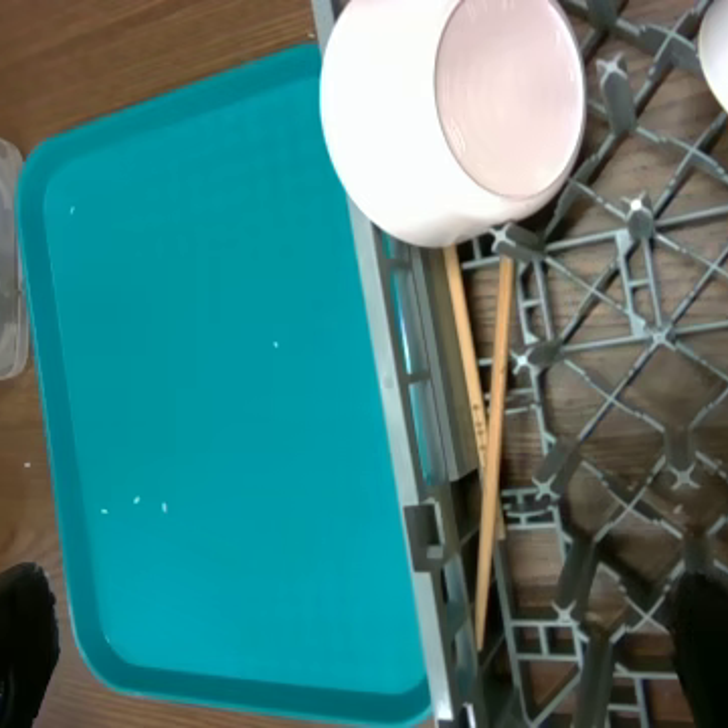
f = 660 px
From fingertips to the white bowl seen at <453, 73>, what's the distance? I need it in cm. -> About 20.2cm.
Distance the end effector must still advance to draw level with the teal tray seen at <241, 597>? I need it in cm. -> 26.5cm or so.
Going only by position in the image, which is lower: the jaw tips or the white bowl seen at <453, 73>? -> The jaw tips are lower in the image.
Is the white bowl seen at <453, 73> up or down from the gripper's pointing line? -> Shift up.
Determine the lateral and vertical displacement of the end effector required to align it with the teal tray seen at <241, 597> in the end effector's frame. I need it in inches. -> It's 3.3in to the left and 10.2in down in the gripper's frame.
